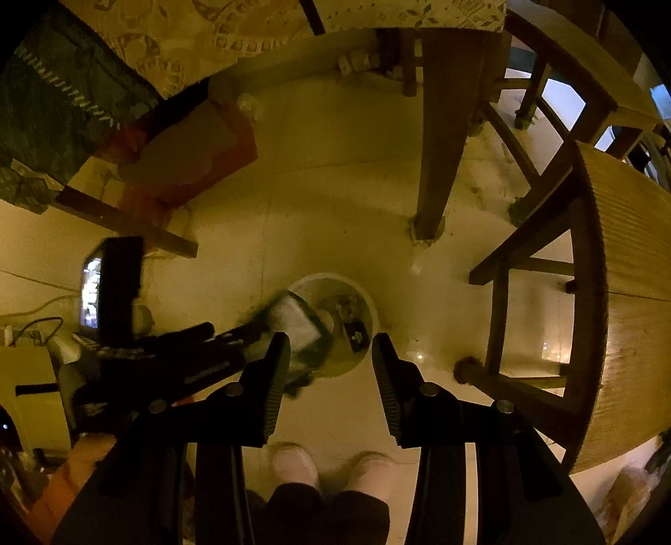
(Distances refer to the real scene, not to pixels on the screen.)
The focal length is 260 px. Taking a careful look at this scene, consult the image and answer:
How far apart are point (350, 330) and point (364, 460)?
12.71 inches

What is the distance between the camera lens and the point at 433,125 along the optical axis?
22.3 cm

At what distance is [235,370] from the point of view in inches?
5.98

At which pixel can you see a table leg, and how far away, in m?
[436,167], 0.290 m

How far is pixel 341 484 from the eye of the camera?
49.5 centimetres

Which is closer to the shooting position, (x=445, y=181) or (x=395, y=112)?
(x=445, y=181)

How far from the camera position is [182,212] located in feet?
2.41

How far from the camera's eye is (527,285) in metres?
0.47

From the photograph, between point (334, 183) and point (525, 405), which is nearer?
point (525, 405)

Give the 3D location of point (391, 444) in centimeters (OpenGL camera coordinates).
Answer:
(14.6, -38.6, -49.4)

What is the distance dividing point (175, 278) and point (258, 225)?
328mm

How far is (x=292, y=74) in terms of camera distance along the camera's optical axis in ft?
2.44

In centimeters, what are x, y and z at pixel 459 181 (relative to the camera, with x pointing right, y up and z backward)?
(32.8, 23.9, -55.2)

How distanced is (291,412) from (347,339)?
25.3cm

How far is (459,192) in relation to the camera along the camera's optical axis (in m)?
0.55

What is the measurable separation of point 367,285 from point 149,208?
700mm

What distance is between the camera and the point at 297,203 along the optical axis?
0.64 meters

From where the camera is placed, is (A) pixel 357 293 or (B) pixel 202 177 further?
(B) pixel 202 177
